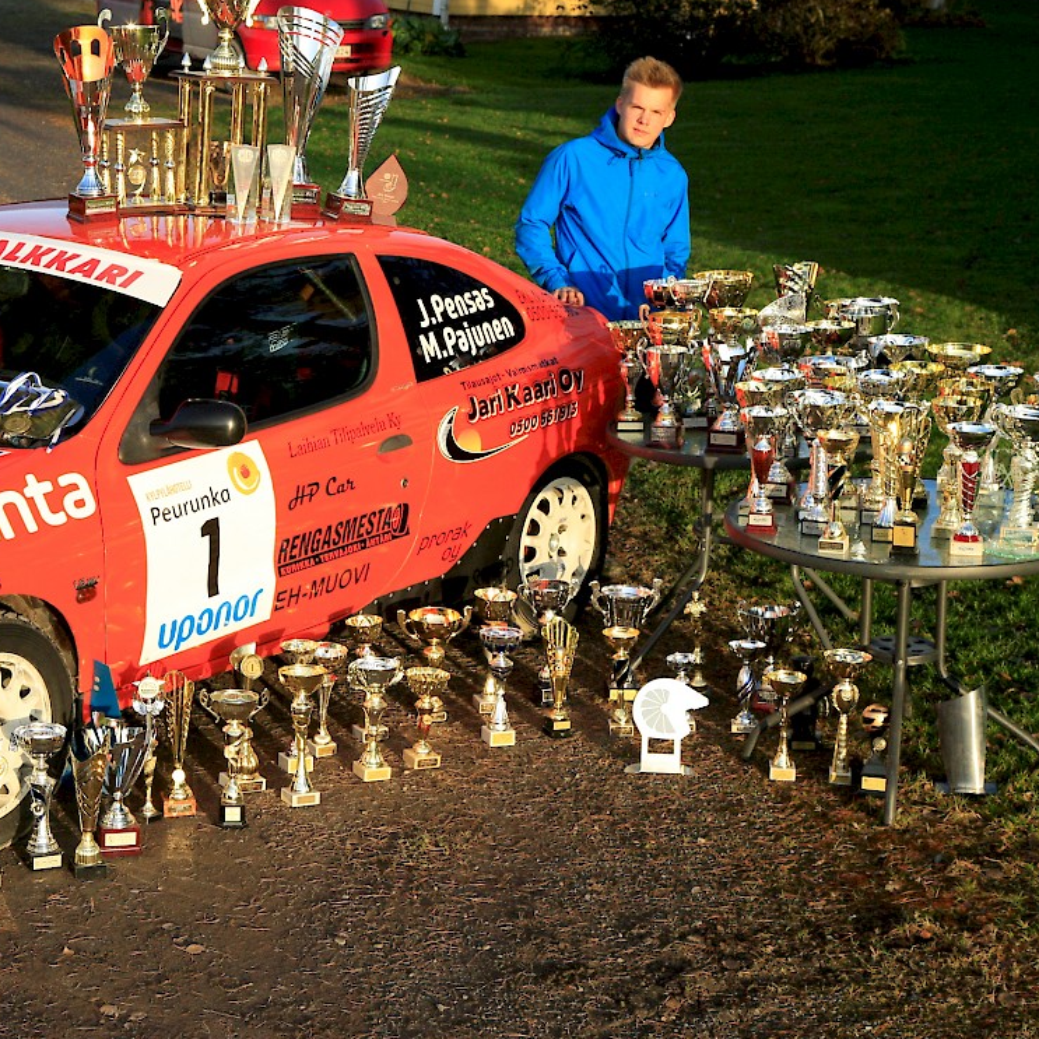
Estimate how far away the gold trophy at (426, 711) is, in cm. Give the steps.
Edges: (427, 666), (424, 769)
Real size ≈ 35.9 cm
Size in pixels = √((427 − 424)² + (769 − 666)²) = 103 px
Focal length ≈ 1780 px
Distance = focal length × real size ÷ size in pixels = 1780 × 35.9 ÷ 103 = 620.4 cm
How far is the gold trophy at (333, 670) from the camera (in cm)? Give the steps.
Edges: (331, 642), (326, 756)
Real size ≈ 38.9 cm
Size in pixels = √((331 − 326)² + (756 − 642)²) = 114 px
Distance = focal length × real size ÷ size in pixels = 1780 × 38.9 ÷ 114 = 607.4 cm
